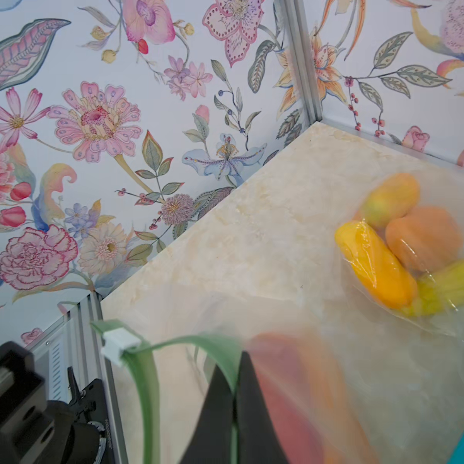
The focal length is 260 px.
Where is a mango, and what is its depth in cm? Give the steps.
Pixel: (387, 281)
Opposite edges: (358, 278), (391, 252)
Apparent size = sqrt((391 - 358)^2 + (278 - 252)^2) = 42 px
Real size: about 4.6 cm
Depth = focal length * real size / apparent size = 260 * 4.6 / 42 = 28.5 cm
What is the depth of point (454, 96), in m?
0.414
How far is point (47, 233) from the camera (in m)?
0.538
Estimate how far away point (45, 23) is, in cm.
39.3
